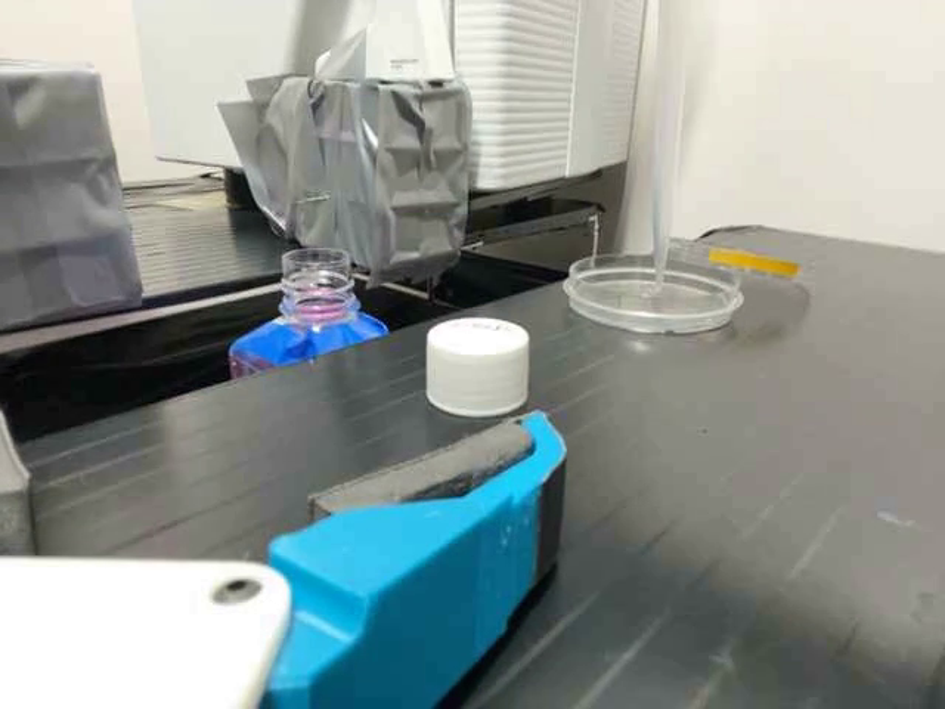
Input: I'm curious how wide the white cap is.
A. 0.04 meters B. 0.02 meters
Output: A
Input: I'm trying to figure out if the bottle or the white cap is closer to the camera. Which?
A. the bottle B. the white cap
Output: B
